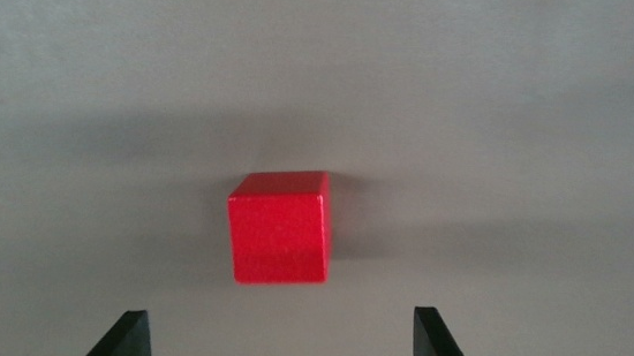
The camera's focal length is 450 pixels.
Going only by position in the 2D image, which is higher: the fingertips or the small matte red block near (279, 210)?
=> the small matte red block near (279, 210)
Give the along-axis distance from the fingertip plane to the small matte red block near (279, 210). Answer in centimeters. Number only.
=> 7
